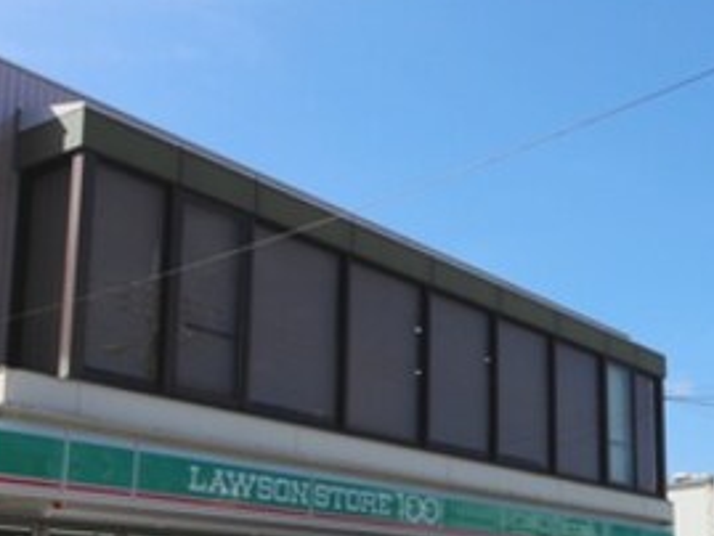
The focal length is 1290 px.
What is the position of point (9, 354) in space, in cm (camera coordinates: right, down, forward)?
(-383, 100, 1553)

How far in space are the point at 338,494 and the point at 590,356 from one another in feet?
29.1

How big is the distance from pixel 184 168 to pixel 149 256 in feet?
4.01

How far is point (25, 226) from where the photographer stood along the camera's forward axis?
16.0 m

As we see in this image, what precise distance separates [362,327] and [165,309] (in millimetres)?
3775

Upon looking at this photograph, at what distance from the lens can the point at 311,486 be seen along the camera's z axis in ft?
55.5

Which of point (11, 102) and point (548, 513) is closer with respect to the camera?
point (11, 102)

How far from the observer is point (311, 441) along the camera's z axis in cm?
1747

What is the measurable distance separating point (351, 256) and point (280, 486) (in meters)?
3.94

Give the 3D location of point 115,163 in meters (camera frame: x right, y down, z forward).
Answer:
(-2.70, -1.19, 15.73)

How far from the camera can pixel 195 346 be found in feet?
53.8

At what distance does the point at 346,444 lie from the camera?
18.0 metres

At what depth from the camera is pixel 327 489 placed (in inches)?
674

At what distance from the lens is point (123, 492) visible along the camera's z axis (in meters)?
14.7

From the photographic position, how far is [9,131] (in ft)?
52.9

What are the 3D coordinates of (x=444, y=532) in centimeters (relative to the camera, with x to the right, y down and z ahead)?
(130, 389, 1897)

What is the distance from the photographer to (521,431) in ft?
72.9

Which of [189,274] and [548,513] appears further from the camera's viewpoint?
[548,513]

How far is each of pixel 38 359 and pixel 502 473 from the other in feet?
27.8

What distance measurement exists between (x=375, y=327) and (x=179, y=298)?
391cm
